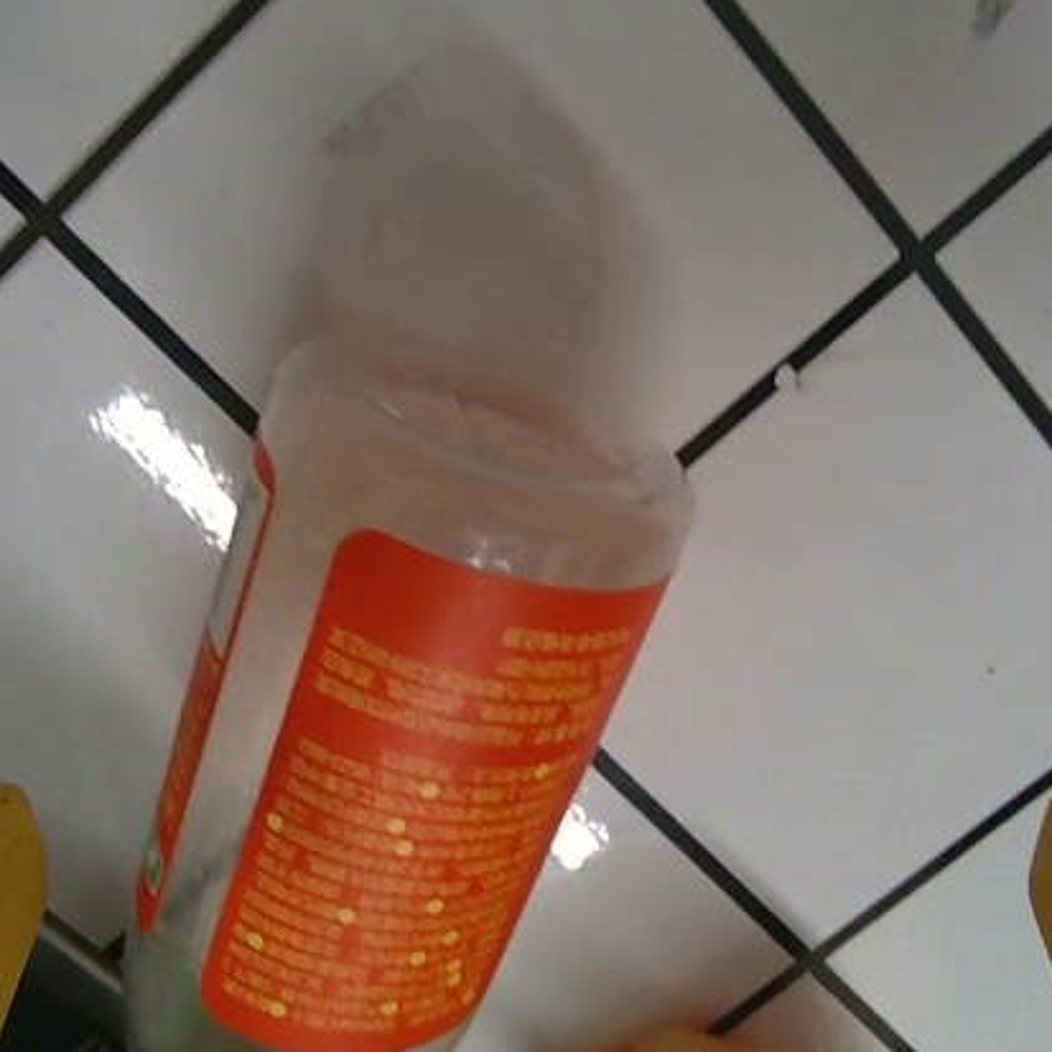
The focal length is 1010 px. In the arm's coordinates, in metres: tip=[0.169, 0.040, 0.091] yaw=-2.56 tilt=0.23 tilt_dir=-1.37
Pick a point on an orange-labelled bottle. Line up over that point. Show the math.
Orange-labelled bottle: at (413, 834)
Spot straight below the gripper: (517, 707)
Error right in the image: about -0.012 m
Error up in the image: about -0.017 m
Image right, in the arm's axes = (cos(yaw), sin(yaw)) = (cos(-2.56), sin(-2.56)) = (-0.836, -0.549)
Image up, in the arm's axes = (-sin(yaw), cos(yaw)) = (0.549, -0.836)
Move = error right * image right + error up * image up = -0.012 * (-0.836, -0.549) + (-0.017) * (0.549, -0.836) = (0.001, 0.021) m
Goal = tip + move = (0.169, 0.040) + (0.001, 0.021) = (0.170, 0.061) m
Distance to move = sqrt(0.001^2 + 0.021^2) = 0.021 m
Already lined up (within 0.02 m)? 0.021 >= 0.02, so no
